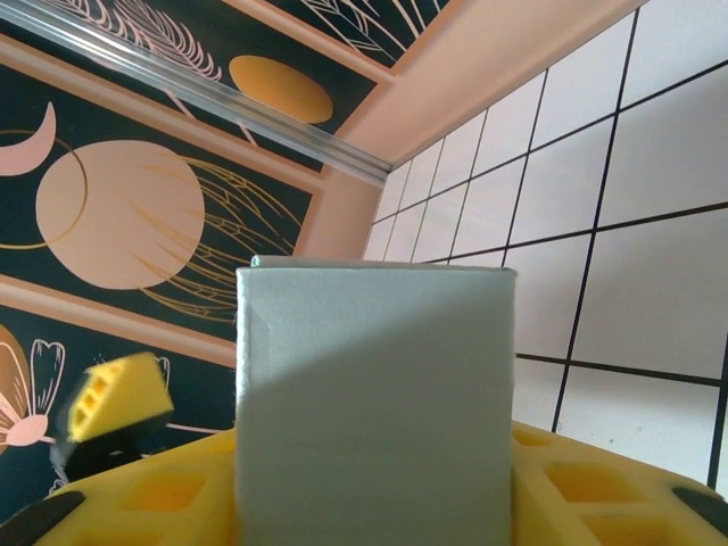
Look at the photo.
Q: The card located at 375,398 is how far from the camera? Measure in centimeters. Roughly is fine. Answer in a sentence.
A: Measured from the camera, the card located at 375,398 is 6 cm away.
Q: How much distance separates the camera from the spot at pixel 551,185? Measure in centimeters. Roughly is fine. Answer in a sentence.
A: In camera coordinates, the spot at pixel 551,185 has a depth of 39 cm.
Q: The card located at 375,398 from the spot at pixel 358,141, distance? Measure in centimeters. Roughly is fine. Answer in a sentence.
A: In the real scene, the card located at 375,398 and the spot at pixel 358,141 are separated by 81 cm, point to point.
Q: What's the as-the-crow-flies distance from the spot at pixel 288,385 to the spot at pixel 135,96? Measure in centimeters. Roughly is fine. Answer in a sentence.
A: The actual distance between the spot at pixel 288,385 and the spot at pixel 135,96 is close to 85 cm.
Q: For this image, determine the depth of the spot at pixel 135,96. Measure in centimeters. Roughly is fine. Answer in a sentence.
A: The distance from the camera to the spot at pixel 135,96 is 76 cm.
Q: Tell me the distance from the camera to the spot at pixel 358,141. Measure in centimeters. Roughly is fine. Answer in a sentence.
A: In this image, the depth of the spot at pixel 358,141 is roughly 83 cm.
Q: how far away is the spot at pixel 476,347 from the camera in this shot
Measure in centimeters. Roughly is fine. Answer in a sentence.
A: Seen from the camera, the spot at pixel 476,347 lies at a depth of 7 cm.
